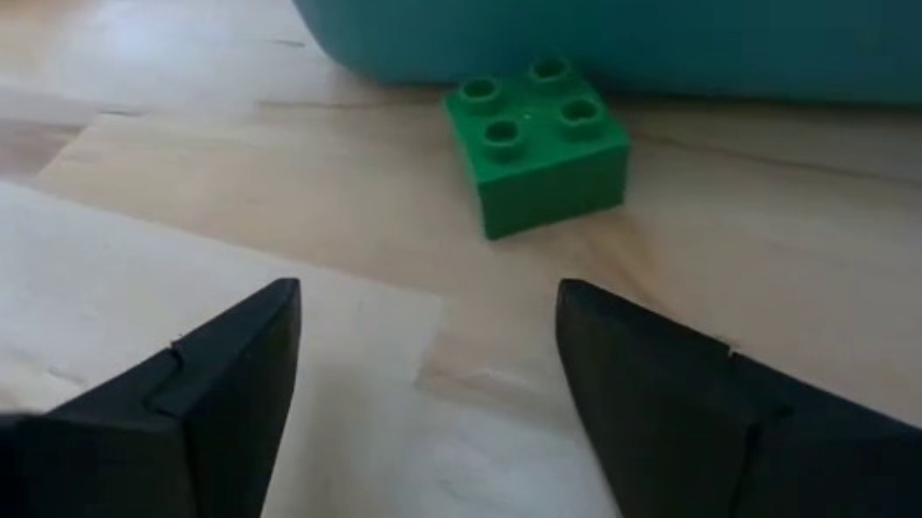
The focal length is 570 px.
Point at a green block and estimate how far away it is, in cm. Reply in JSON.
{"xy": [539, 133], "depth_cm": 12.6}
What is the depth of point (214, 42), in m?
0.23
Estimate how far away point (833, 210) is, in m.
0.12
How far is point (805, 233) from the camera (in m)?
0.12
